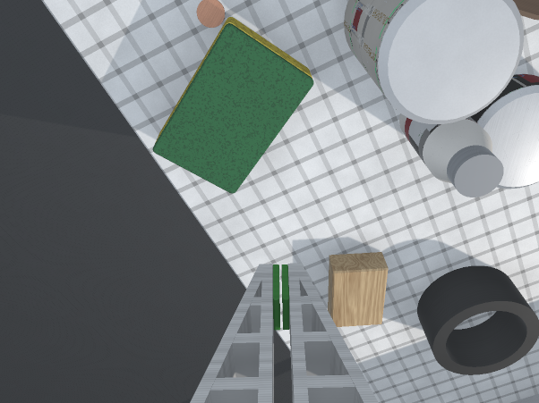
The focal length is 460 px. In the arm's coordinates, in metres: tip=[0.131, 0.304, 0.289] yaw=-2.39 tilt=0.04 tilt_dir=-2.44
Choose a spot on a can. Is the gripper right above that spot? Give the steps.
Can: pixel (435, 42)
Where the gripper would land: (266, 89)
Gap right in the picture: about 0.083 m
Gap up in the picture: about 0.047 m
Picture right, in the arm's axes = (cos(yaw), sin(yaw)) = (cos(-2.39), sin(-2.39)) = (-0.731, -0.683)
Picture up, in the arm's axes = (-sin(yaw), cos(yaw)) = (0.683, -0.731)
Move = gap right * picture right + gap up * picture up = 0.083 * (-0.731, -0.683) + 0.047 * (0.683, -0.731) = (-0.029, -0.091) m
New position = tip + move = (0.131, 0.304) + (-0.029, -0.091) = (0.102, 0.213) m
Distance to move = sqrt((-0.029)^2 + (-0.091)^2) = 0.096 m
Lined up (within 0.02 m)? 0.096 >= 0.02, so no
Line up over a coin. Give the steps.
Coin: pixel (210, 12)
Where the gripper would land: (266, 89)
Gap right in the picture: about -0.035 m
Gap up in the picture: about 0.045 m
Picture right, in the arm's axes = (cos(yaw), sin(yaw)) = (cos(-2.39), sin(-2.39)) = (-0.731, -0.683)
Picture up, in the arm's axes = (-sin(yaw), cos(yaw)) = (0.683, -0.731)
Move = gap right * picture right + gap up * picture up = -0.035 * (-0.731, -0.683) + 0.045 * (0.683, -0.731) = (0.056, -0.009) m
New position = tip + move = (0.131, 0.304) + (0.056, -0.009) = (0.187, 0.295) m
Distance to move = sqrt(0.056^2 + (-0.009)^2) = 0.057 m
Lined up already (within 0.02 m)? 0.057 >= 0.02, so no
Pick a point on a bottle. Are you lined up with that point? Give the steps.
Bottle: pixel (457, 154)
Where the gripper would land: (266, 89)
Gap right in the picture: about 0.116 m
Gap up in the picture: about -0.026 m
Picture right, in the arm's axes = (cos(yaw), sin(yaw)) = (cos(-2.39), sin(-2.39)) = (-0.731, -0.683)
Picture up, in the arm's axes = (-sin(yaw), cos(yaw)) = (0.683, -0.731)
Move = gap right * picture right + gap up * picture up = 0.116 * (-0.731, -0.683) + (-0.026) * (0.683, -0.731) = (-0.103, -0.060) m
New position = tip + move = (0.131, 0.304) + (-0.103, -0.060) = (0.028, 0.244) m
Distance to move = sqrt((-0.103)^2 + (-0.060)^2) = 0.119 m
Lined up (within 0.02 m)? 0.119 >= 0.02, so no
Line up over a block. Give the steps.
Block: pixel (356, 289)
Where the gripper would land: (266, 89)
Gap right in the picture: about 0.077 m
Gap up in the picture: about -0.192 m
Picture right, in the arm's axes = (cos(yaw), sin(yaw)) = (cos(-2.39), sin(-2.39)) = (-0.731, -0.683)
Picture up, in the arm's axes = (-sin(yaw), cos(yaw)) = (0.683, -0.731)
Move = gap right * picture right + gap up * picture up = 0.077 * (-0.731, -0.683) + (-0.192) * (0.683, -0.731) = (-0.187, 0.088) m
New position = tip + move = (0.131, 0.304) + (-0.187, 0.088) = (-0.056, 0.392) m
Distance to move = sqrt((-0.187)^2 + 0.088^2) = 0.207 m
Lined up already (within 0.02 m)? 0.207 >= 0.02, so no
